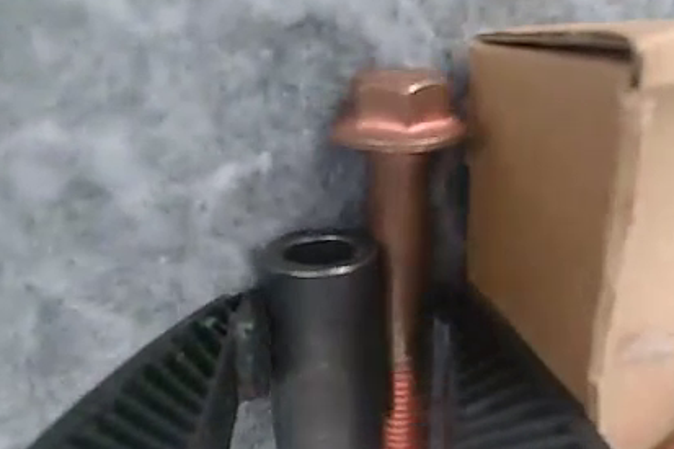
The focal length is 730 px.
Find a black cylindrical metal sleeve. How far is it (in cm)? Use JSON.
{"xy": [320, 276], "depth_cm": 10.3}
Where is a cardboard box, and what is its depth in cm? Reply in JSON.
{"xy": [658, 162], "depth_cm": 12.7}
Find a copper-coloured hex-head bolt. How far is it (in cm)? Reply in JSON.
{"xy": [397, 118], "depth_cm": 10.0}
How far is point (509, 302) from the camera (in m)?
0.109
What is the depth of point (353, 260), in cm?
10.5
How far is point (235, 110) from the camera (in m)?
0.114
